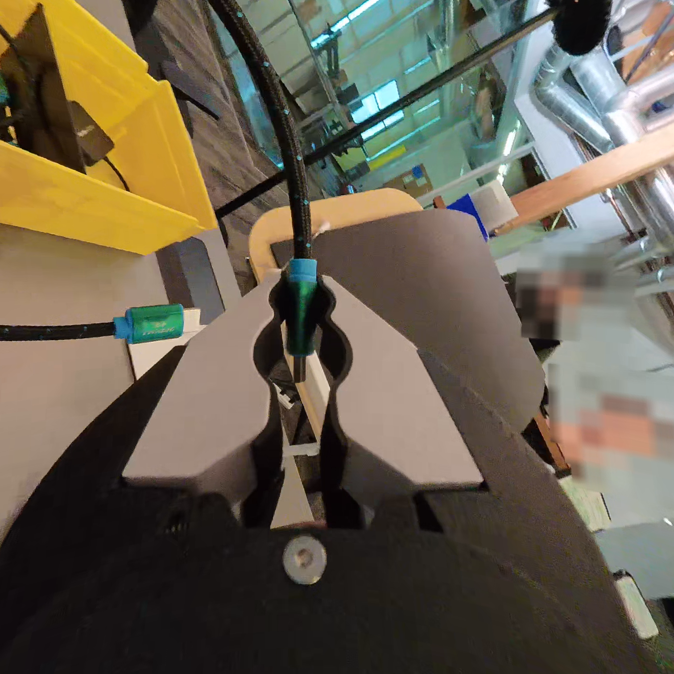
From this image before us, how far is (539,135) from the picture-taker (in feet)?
11.704

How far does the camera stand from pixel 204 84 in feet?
9.105

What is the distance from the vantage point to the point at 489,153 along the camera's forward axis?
4.611 m

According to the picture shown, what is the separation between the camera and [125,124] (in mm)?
418

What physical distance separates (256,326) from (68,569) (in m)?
0.063

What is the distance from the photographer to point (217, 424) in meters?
0.073

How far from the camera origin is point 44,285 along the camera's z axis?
29.0cm

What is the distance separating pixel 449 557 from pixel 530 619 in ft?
0.034

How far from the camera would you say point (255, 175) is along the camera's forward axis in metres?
3.117

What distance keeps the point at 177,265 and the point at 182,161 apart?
13.7cm

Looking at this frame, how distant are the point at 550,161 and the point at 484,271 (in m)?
3.847

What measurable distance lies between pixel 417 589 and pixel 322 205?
0.377m

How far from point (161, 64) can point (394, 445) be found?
4.089 feet

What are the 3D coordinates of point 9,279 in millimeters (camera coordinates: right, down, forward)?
(-268, -47, 264)

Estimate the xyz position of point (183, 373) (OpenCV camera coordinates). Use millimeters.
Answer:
(-37, 8, 83)

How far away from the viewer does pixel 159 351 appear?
0.387 metres

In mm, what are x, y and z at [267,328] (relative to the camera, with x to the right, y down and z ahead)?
(-20, -3, 100)

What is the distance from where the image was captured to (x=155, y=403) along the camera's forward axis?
0.248ft
